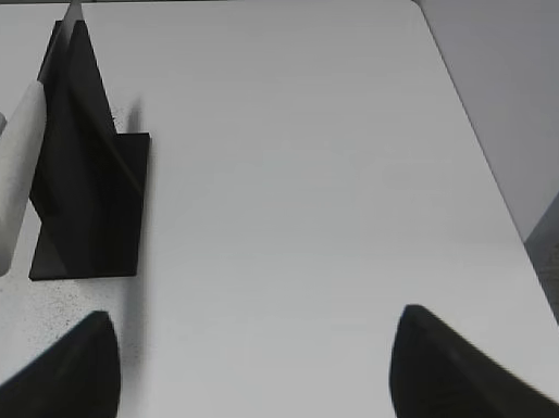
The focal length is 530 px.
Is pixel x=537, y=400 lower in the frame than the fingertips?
Yes.
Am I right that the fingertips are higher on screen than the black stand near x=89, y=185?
No.
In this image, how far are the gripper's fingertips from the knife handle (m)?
About 0.193 meters.
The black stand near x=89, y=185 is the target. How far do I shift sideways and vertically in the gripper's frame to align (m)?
The gripper should go 0.119 meters to the left and 0.051 meters down.
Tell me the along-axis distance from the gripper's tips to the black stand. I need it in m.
I'd say 0.276 meters.
